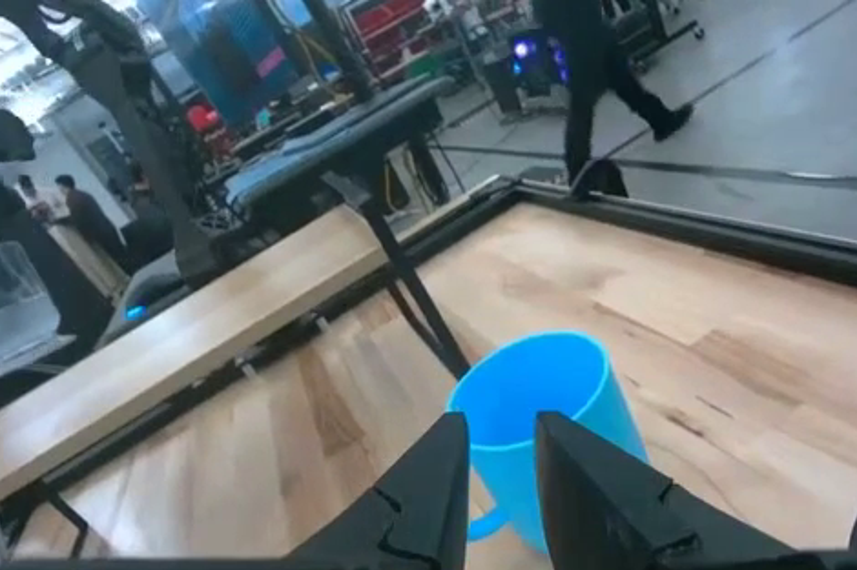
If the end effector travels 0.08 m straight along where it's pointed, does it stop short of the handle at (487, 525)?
Yes.
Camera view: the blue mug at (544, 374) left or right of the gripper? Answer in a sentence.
Relative to my fingers, the blue mug at (544, 374) is on my right.
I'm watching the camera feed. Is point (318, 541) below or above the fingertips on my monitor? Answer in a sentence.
Point (318, 541) appears below the fingertips in the frame.
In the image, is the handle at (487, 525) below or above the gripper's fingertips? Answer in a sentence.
The handle at (487, 525) appears below the gripper's fingertips in the image.
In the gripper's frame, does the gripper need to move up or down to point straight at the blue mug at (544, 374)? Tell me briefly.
The gripper should go down.
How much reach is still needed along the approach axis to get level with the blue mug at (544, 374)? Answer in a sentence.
Projected onto the approach axis, the distance from the fingertips to the blue mug at (544, 374) comes to 199 mm.
